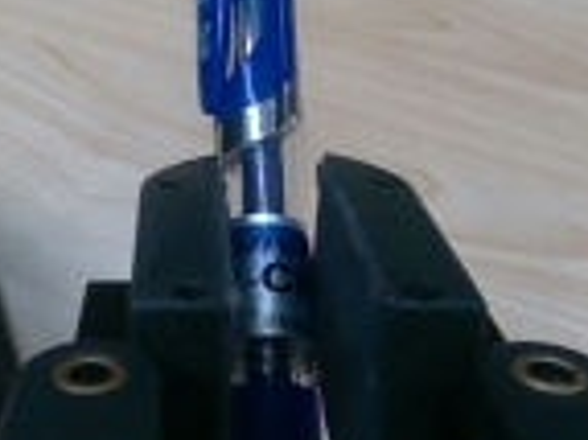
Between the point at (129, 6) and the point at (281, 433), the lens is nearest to the point at (281, 433).
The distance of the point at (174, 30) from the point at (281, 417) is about 222 millimeters.
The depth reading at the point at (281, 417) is 96 millimeters.
